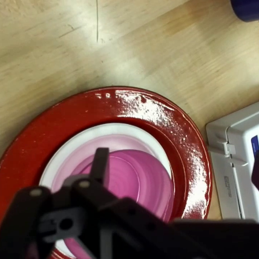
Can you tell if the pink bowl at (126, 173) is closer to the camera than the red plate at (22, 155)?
Nope.
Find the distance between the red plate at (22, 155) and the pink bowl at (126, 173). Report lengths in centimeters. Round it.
11cm.
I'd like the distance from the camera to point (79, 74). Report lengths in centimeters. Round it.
27cm.
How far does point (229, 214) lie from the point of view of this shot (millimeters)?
361mm.
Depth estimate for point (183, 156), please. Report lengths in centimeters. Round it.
32cm.
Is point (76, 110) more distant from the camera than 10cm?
Yep.
